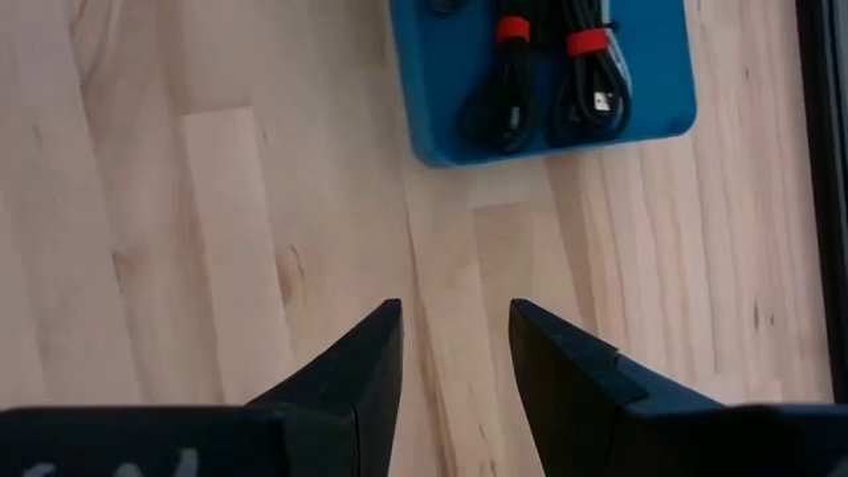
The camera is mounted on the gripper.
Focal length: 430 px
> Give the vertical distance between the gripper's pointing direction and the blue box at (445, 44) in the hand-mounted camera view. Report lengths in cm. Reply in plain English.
On the wrist cam picture, the blue box is away from where the fingers aim, vertically, by 7.9 cm up.
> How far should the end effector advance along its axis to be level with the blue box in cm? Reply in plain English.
In the pointing direction, the distance still to close between the jaws and the blue box is 23.6 cm.
